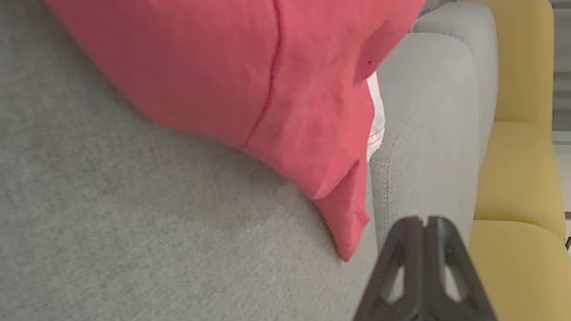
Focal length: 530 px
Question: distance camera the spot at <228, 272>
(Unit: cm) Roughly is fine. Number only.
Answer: 21

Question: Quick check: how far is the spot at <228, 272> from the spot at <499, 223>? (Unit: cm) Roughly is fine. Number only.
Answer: 162

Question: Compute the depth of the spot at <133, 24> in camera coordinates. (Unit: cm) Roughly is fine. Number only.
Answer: 12

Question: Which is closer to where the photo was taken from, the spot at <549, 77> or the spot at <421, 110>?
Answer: spot at <421, 110>

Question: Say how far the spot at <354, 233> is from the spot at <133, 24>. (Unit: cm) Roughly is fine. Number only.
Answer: 21

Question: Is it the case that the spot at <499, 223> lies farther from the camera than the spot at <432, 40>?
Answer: Yes.

